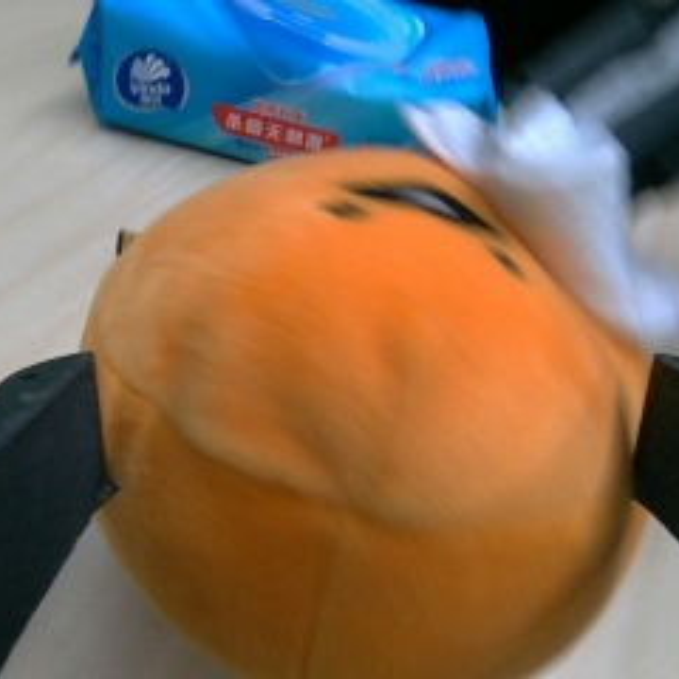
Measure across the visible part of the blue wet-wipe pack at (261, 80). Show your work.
Physical size ≈ 19.2 cm
Opposite edges: (86, 80), (490, 80)
Size in the image = 490 - 86 = 404 px
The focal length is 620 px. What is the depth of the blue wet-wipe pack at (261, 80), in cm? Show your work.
Distance from the camera = focal length · physical size / size in the image = 620 · 19.2 / 404 = 29.5 cm
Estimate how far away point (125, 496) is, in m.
0.085
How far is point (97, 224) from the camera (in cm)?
25.6
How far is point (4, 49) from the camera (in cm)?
35.8
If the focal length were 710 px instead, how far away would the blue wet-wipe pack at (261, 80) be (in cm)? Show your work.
Distance from the camera = focal length · physical size / size in the image = 710 · 19.2 / 404 = 33.7 cm
